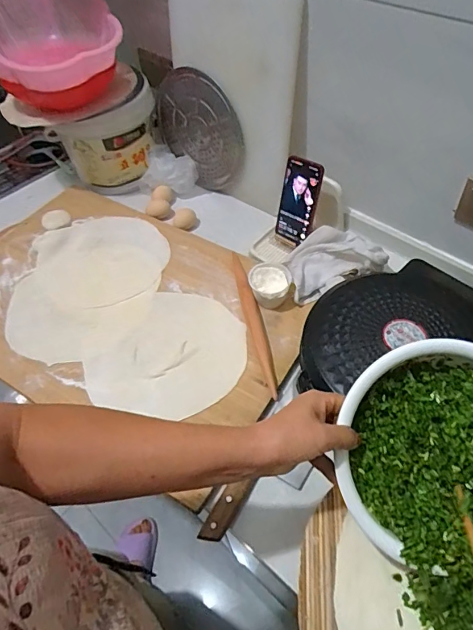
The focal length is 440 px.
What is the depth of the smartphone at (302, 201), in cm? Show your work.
Opposite edges: (307, 159), (289, 243)
Actual size across the line of sight ≈ 16.6 cm
Apparent size = sqrt((307 - 289)^2 + (243 - 159)^2) = 86 px
Distance from the camera = focal length * actual size / apparent size = 440 * 16.6 / 86 = 84.9 cm
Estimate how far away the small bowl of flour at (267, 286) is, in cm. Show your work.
Opposite edges: (270, 263), (270, 309)
Actual size across the line of sight ≈ 8.3 cm
Apparent size = 309 - 263 = 46 px
Distance from the camera = focal length * actual size / apparent size = 440 * 8.3 / 46 = 79.4 cm
